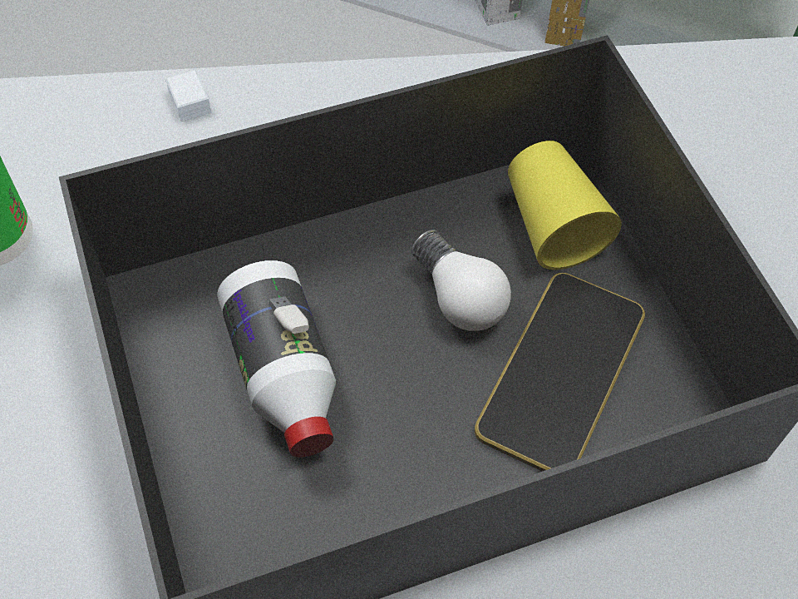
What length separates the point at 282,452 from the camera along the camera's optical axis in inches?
28.02

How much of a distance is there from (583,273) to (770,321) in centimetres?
17.1

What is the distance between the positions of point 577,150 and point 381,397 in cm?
27.7

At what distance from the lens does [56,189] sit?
2.727ft

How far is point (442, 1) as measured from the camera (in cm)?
200.6

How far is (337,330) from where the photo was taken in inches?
30.03

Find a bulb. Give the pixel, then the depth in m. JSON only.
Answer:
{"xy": [464, 283], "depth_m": 0.726}

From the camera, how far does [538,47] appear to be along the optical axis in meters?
1.944

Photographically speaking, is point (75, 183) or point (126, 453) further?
point (75, 183)

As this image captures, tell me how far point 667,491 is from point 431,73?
0.414m

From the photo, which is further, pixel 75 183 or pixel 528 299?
pixel 528 299

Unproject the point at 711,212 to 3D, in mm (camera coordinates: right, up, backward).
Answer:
(205, 57, -683)

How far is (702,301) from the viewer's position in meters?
0.731

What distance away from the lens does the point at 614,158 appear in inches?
31.55

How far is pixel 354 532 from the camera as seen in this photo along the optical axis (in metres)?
0.682

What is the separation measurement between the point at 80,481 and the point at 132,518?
4.7cm

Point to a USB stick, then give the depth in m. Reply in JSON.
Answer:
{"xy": [288, 315], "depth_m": 0.686}

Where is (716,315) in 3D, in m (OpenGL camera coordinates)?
(0.218, -0.011, -0.718)

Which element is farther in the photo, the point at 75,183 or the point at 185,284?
the point at 185,284
